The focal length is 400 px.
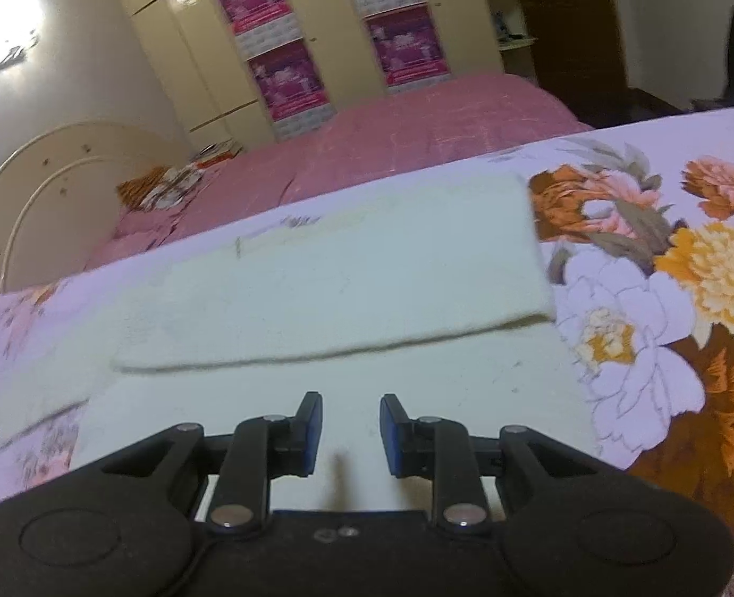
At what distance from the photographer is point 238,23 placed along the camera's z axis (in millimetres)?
1784

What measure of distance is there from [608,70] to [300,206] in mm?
2951

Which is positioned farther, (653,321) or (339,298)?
(339,298)

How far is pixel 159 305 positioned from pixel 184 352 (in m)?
0.10

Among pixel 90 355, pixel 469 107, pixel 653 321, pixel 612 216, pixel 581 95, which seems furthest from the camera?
pixel 581 95

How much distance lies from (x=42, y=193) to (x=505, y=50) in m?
2.58

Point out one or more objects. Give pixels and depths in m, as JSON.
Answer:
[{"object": "floral bedsheet", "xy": [690, 288], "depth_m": 0.185}, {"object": "cream knit garment", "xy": [339, 278], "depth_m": 0.294}, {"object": "pink bed", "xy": [414, 134], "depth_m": 1.179}, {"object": "cream rounded headboard", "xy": [58, 182], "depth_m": 1.205}]

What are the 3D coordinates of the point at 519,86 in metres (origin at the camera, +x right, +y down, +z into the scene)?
(0.623, -0.859, 1.349)

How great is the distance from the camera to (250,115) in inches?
86.05

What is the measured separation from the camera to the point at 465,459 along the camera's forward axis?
0.251 ft

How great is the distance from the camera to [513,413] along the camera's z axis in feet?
0.56

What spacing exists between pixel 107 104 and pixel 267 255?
197.8cm

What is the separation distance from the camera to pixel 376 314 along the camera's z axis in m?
0.25

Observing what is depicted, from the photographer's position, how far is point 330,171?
1.15m

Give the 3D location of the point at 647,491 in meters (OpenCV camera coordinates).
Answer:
(0.053, 0.035, 0.053)

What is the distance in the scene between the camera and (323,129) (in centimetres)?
157.3

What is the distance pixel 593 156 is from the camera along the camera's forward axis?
12.50 inches

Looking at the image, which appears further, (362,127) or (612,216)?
(362,127)
